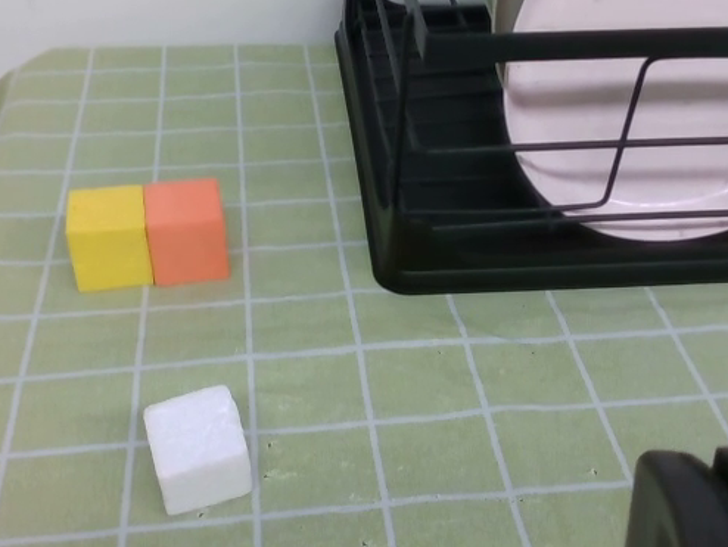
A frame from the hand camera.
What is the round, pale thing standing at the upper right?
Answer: A plate
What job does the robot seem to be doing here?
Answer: Probably picking up or arranging blocks
how far away is the spot at 634,244 from the camera in this shot
Round it.
Answer: 0.45m
depth from camera for the pink plate @ 671,89
Round it.
Answer: 0.44m
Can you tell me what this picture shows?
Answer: A few colored blocks sit on a green surface with a grid of pale lines, next to a black rack holding a pale plate.
From the camera's viewpoint, is the rack @ 435,220 closer in than the spot at 105,454? Answer yes or no.
Answer: no
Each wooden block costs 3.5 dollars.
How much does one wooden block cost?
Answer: 3.5 dollars
